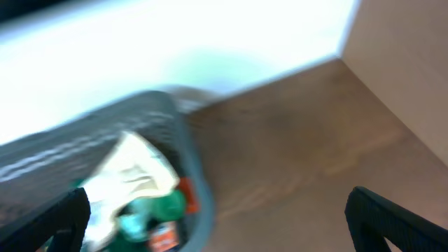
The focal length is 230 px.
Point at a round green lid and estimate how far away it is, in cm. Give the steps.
Location: (170, 204)
Edge pixels: (151, 214), (186, 201)
Size in the image = √((186 − 151)² + (214 − 201)²) = 37 px
True size ≈ 7.4 cm
Depth = focal length × true size / size in the image = 230 × 7.4 / 37 = 46.0 cm
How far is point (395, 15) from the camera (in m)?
0.534
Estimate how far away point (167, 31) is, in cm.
50.2
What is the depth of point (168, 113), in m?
0.400
